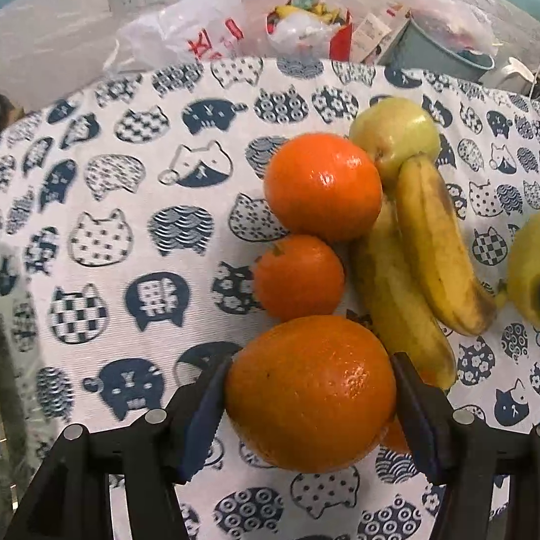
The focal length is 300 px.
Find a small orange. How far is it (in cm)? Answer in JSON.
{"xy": [321, 185], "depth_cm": 14.1}
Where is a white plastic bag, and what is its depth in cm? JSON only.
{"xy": [198, 29], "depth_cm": 40.2}
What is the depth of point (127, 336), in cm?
14.1
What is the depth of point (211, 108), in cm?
19.1
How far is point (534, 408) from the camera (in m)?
0.18
